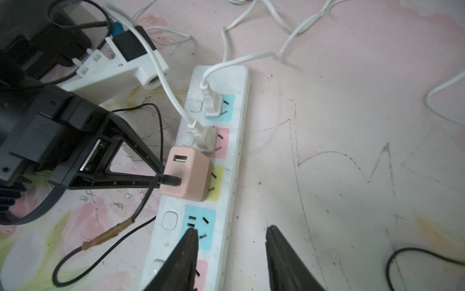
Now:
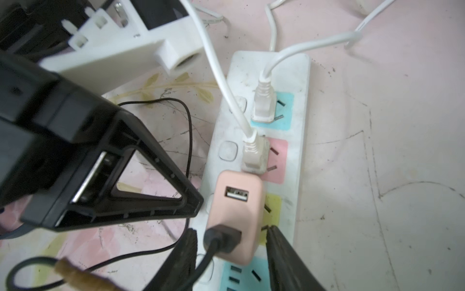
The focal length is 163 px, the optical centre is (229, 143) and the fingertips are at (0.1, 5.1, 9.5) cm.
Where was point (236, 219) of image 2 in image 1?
[178, 172]
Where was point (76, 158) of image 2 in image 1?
[82, 143]
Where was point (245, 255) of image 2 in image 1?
[182, 191]
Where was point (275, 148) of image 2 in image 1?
[221, 134]
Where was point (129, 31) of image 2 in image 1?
[115, 62]
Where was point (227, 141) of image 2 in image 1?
[188, 132]
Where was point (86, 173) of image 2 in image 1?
[88, 152]
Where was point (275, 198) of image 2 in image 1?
[220, 168]
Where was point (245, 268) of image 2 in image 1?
[198, 216]
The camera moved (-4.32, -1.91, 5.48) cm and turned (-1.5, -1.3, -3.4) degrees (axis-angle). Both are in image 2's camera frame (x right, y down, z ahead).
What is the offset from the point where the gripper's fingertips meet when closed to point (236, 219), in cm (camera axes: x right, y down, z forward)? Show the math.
In image 1: (178, 172)
Lens distortion: small
Without the rotation = (178, 172) rotated by (1.5, 1.3, 3.4) degrees = (181, 165)
Parallax in x = 181 - 236 = -55 px
Pixels from centre = 181 - 229 = -48 px
Depth = (focal length * move right - pixels from centre * move ahead) / parallax = (163 * (-4.32) - (-48) * 5.48) / (-55) = (-704.16 - (-263.04)) / (-55) = -441.12 / (-55) = 8.0 cm
Right of the camera ~ 0.3 cm
Down from the camera ~ 3.5 cm
Offset = (right, down, depth) - fingertips = (0.3, 3.5, 8.0) - (0.1, 5.1, 9.5) = (0.2, -1.6, -1.5) cm
Would closing now pinch that exact spot? no
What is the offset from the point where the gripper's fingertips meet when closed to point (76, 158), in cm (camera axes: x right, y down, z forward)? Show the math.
In image 1: (82, 143)
Lens distortion: small
Without the rotation = (82, 143) rotated by (1.5, 1.3, 3.4) degrees = (89, 130)
Parallax in y = 130 - 158 = -28 px
Pixels from centre = 130 - 143 = -13 px
Depth = (focal length * move down - pixels from centre * move ahead) / parallax = (163 * (-1.91) - (-13) * 5.48) / (-28) = (-311.33 - (-71.24)) / (-28) = -240.09 / (-28) = 8.6 cm
Right of the camera = (x - centre x) * depth / focal length = (76 - 229) * 8.6 / 163 = -8.1 cm
Down from the camera = (y - centre y) * depth / focal length = (158 - 143) * 8.6 / 163 = 0.8 cm
Offset = (right, down, depth) - fingertips = (-8.1, 0.8, 8.6) - (0.1, 5.1, 9.5) = (-8.2, -4.3, -0.9) cm
Would closing now pinch that exact spot? no
